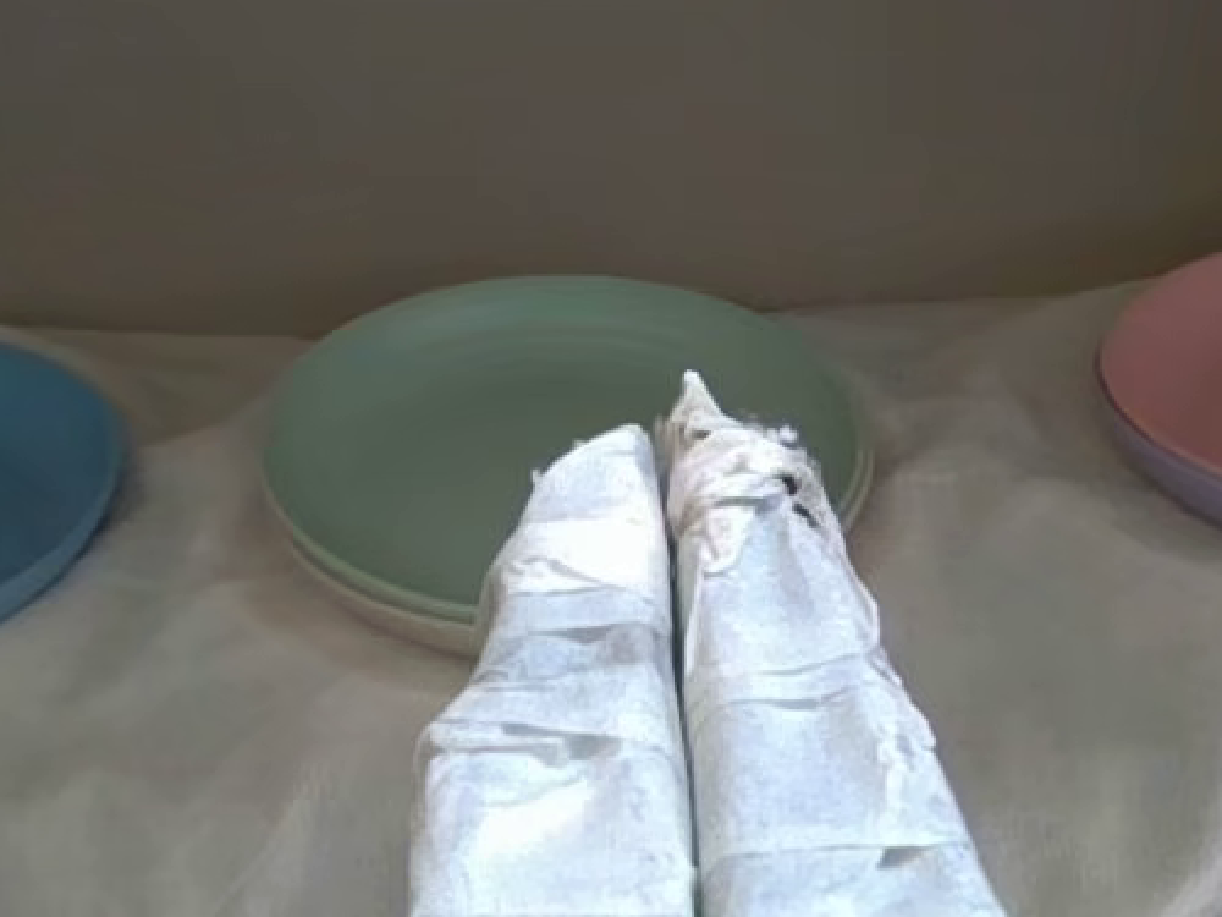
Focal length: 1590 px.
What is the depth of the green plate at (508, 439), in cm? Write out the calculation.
Physical size ≈ 18.8 cm
Endpoints: (274, 504), (814, 355)
Apparent size = √((814 - 274)² + (504 - 355)²) = 560 px
Distance = focal length · physical size / apparent size = 1590 · 18.8 / 560 = 53.4 cm
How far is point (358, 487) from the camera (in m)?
0.51
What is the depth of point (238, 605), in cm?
47.7
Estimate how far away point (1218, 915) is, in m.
0.43
